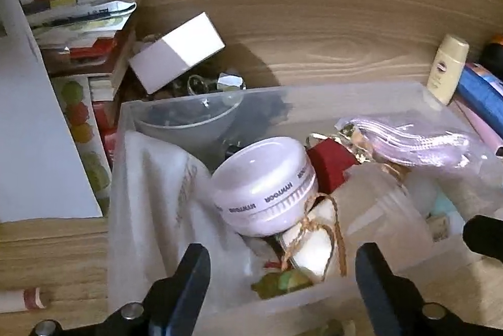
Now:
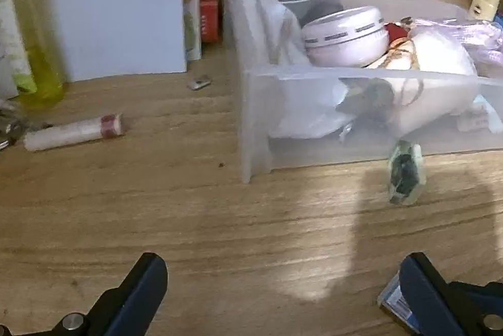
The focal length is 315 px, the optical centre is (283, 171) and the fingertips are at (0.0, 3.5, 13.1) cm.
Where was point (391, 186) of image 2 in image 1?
out of view
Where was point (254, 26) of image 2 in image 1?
[137, 218]
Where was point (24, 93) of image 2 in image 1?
out of view
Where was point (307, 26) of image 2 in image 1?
[213, 184]
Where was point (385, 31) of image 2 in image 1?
[306, 186]
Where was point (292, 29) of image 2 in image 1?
[197, 185]
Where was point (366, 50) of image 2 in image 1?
[280, 220]
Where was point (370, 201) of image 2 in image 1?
out of view
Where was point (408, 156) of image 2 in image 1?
out of view
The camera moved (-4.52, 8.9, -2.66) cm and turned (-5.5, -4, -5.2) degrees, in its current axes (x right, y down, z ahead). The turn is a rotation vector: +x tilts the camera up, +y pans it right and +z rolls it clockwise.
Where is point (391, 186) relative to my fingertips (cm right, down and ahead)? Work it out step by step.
Same point in image 1: out of view, so can't triangulate
Depth by eye ≈ 19.1 cm
Right of the camera ≈ 6.9 cm
Down from the camera ≈ 1.0 cm
From the fingertips = (right, down, depth) - fingertips = (6.9, 1.0, 19.1) - (0.0, 3.5, 13.1) = (6.9, -2.5, 6.0) cm
If I closed now, would that point be between the fingertips? no
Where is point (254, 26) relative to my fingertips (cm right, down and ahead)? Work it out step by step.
Same point in image 1: (137, 218)
Lens distortion: too large to triangulate
Depth by eye ≈ 17.0 cm
Right of the camera ≈ -1.7 cm
Down from the camera ≈ -8.4 cm
From the fingertips = (right, down, depth) - fingertips = (-1.7, -8.4, 17.0) - (0.0, 3.5, 13.1) = (-1.7, -11.9, 3.9) cm
If I closed now, would that point be between the fingertips? no
